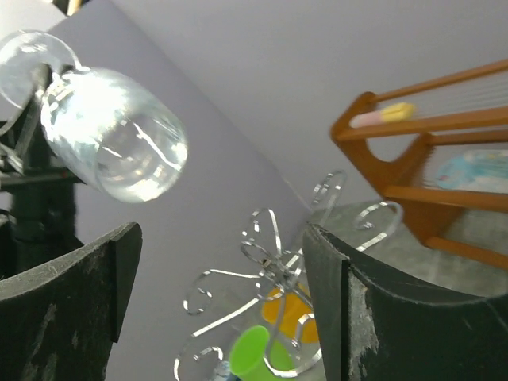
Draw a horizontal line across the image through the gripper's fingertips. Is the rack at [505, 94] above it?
Yes

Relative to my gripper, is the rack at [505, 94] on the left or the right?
right

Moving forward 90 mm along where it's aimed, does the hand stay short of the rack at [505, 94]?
Yes

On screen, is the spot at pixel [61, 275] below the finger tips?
Yes

